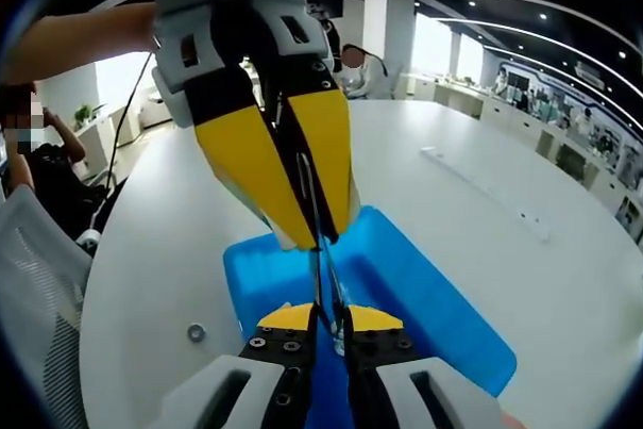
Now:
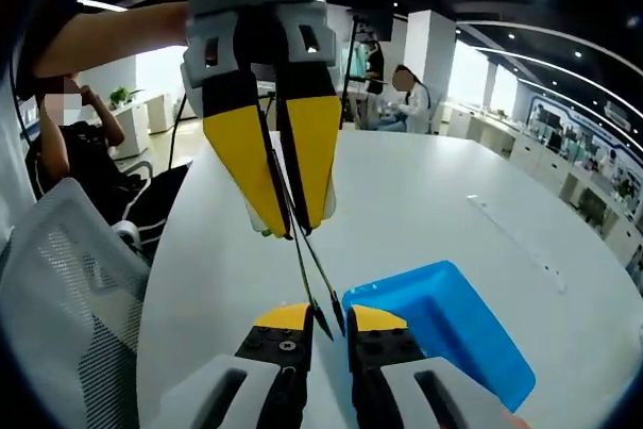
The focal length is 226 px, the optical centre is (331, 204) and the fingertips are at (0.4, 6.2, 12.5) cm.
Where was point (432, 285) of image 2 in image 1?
[361, 242]
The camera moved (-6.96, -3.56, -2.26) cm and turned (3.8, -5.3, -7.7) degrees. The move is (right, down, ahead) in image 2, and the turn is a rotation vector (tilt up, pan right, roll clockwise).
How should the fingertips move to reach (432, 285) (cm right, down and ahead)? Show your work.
Match in image 1: (361, 242)
Lens distortion: too large to triangulate
Estimated depth ≈ 20.8 cm
Right of the camera ≈ 10.5 cm
Down from the camera ≈ 8.5 cm
From the fingertips = (right, down, depth) − fingertips = (10.5, 8.5, 20.8) − (0.4, 6.2, 12.5) = (10.1, 2.3, 8.3) cm
Would closing now pinch that exact spot? no
